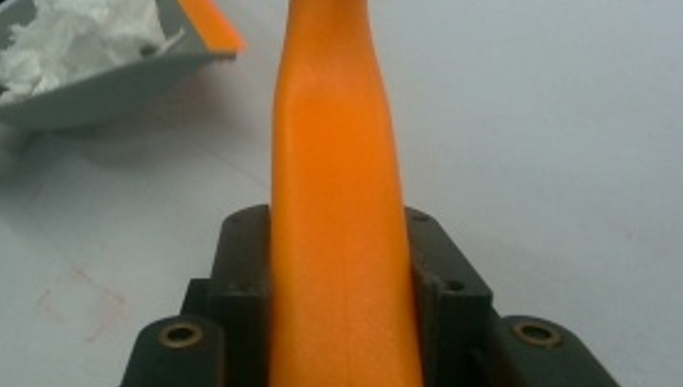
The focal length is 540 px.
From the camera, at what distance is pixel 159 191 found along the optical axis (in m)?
0.270

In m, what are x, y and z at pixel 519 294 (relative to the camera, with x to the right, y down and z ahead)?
(0.063, 0.037, 0.200)

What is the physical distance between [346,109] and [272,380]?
5.3 centimetres

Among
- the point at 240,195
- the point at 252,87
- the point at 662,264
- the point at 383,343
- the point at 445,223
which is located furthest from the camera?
the point at 252,87

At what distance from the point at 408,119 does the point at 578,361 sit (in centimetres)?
20.9

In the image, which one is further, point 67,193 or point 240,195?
point 67,193

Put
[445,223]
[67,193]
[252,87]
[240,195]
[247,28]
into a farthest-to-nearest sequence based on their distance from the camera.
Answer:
1. [247,28]
2. [252,87]
3. [67,193]
4. [240,195]
5. [445,223]

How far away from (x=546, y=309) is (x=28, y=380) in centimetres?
20.7

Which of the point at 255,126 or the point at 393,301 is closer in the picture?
the point at 393,301

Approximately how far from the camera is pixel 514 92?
27.0 cm

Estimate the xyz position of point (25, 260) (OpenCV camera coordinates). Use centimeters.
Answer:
(-16.2, 3.4, 25.5)

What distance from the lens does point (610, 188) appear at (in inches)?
8.80

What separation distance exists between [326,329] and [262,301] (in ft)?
0.036

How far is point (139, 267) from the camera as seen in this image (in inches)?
9.39

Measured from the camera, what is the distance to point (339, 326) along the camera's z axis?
80 millimetres

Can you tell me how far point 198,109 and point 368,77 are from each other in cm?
21.7

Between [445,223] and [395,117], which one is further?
[395,117]

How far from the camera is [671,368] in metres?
0.175

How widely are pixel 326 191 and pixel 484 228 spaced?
0.465 ft

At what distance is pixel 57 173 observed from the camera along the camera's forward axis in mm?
296

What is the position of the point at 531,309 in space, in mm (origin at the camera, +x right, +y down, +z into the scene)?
(66, 41, 195)

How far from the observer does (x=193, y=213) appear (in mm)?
255

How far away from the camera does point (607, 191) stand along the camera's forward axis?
0.223 metres
